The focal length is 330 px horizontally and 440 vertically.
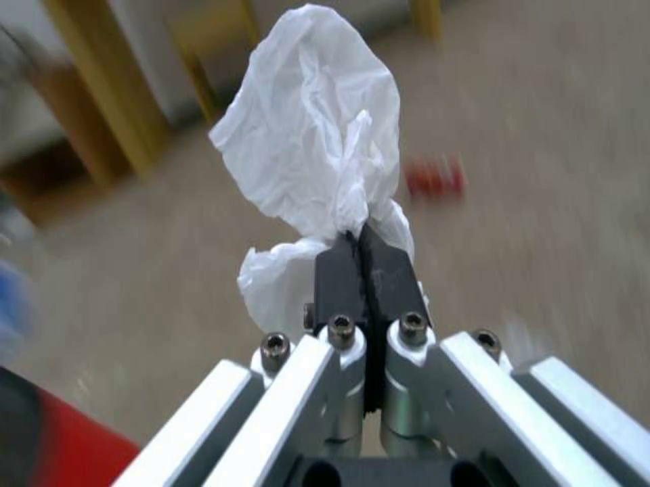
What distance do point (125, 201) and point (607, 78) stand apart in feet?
5.41

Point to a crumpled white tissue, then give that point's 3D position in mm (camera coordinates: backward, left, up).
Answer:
[318, 136], at (-142, 3, 34)

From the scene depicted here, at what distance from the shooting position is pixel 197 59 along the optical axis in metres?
1.67

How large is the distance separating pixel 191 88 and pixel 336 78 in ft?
6.20

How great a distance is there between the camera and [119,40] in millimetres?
1563

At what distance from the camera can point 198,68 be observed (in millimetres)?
1665

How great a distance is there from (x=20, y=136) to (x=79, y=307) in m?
0.84

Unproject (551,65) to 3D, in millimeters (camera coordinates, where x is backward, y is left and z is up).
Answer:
(-936, -638, 375)

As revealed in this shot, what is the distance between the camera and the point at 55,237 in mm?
1384

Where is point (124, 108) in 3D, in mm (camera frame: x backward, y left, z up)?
(-1467, 902, 444)

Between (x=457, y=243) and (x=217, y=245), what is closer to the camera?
(x=457, y=243)

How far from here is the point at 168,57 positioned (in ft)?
5.65

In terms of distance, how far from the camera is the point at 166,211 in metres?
1.19

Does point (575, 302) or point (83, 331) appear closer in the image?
point (575, 302)

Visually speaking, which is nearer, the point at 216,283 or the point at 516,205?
the point at 516,205

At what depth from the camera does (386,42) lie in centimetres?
152.7

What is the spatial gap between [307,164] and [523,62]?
1117mm

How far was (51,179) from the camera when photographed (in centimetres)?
164.1
